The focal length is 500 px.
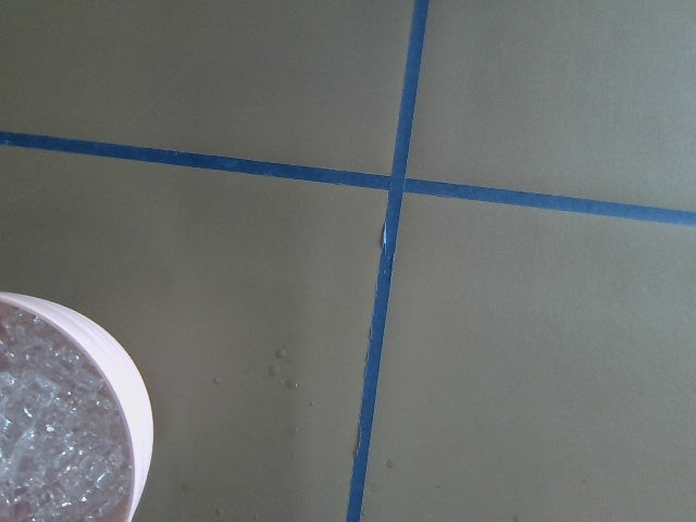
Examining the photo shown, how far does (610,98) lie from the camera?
0.354 metres

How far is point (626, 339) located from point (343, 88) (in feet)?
0.903

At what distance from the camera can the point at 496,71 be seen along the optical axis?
13.99 inches

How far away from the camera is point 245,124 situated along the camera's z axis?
0.364 meters

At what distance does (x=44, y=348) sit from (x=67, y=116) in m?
0.167

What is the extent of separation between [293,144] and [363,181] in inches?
2.27

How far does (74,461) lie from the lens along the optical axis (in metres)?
0.337

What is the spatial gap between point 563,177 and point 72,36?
369 millimetres

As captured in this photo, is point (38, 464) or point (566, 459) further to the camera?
point (566, 459)

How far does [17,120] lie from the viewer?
0.369m

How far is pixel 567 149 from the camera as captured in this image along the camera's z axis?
358mm

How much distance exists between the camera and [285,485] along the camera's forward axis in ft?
1.255

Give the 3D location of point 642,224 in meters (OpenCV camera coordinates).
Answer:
(0.210, -0.025, 0.360)

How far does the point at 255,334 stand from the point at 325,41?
21.8 cm

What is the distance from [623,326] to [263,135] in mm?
297

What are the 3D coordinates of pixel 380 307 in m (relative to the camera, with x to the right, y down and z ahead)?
(0.023, 0.035, 0.370)

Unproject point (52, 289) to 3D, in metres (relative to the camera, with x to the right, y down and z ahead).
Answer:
(-0.223, 0.023, 0.378)

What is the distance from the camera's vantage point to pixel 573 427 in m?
0.373

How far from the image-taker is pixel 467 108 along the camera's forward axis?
0.358 m
